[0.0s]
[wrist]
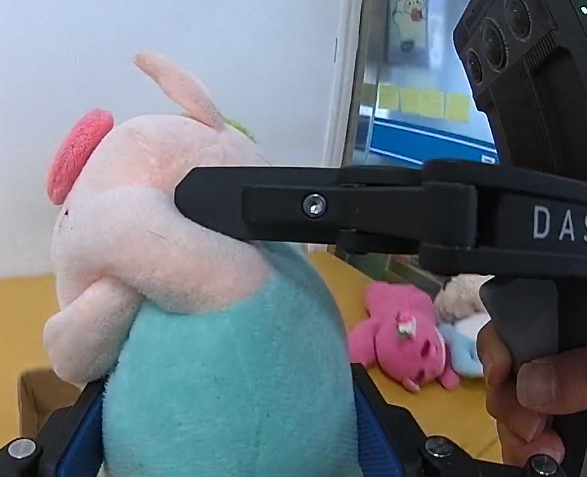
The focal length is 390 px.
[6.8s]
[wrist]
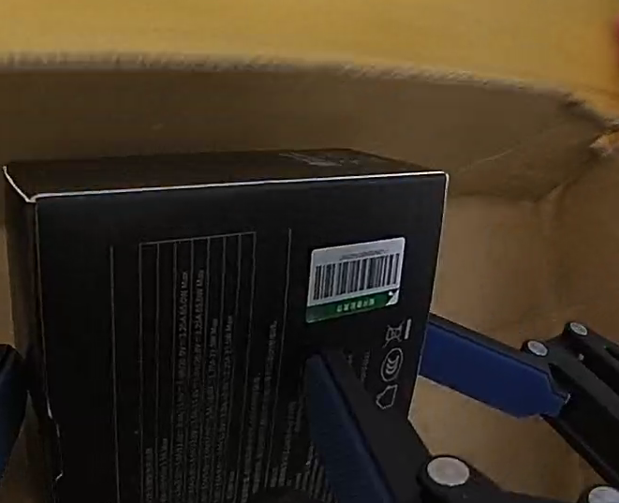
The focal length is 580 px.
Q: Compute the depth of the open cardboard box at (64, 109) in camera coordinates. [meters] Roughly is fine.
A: about 0.12 m
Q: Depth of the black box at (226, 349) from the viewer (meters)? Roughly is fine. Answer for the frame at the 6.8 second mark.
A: about 0.11 m
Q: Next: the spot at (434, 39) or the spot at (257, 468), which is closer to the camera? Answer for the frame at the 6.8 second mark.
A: the spot at (257, 468)
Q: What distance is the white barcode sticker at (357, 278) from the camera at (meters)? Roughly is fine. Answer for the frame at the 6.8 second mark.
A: about 0.13 m
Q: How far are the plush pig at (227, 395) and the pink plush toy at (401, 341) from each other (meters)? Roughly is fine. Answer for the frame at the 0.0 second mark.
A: about 0.60 m
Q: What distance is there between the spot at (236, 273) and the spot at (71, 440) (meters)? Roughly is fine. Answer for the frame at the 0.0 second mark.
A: about 0.06 m
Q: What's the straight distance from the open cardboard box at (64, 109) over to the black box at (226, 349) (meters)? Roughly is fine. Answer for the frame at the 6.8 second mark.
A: about 0.07 m
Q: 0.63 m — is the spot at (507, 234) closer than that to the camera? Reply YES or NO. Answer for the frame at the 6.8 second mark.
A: YES
